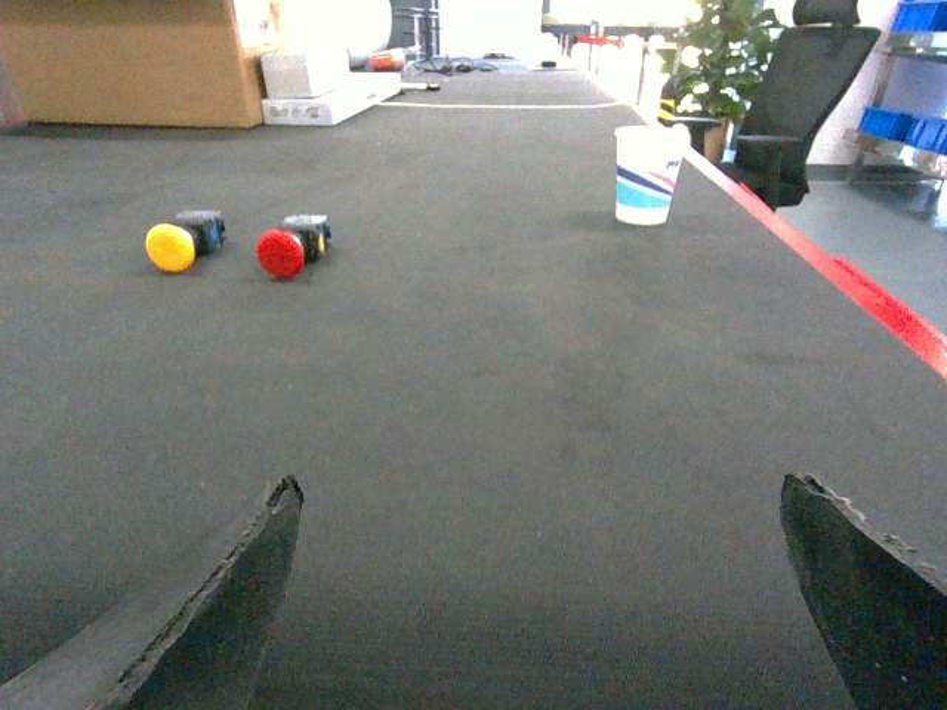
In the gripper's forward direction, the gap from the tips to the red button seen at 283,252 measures 391 millimetres.
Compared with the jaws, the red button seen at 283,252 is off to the left.
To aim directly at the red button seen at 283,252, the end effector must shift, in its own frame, down.
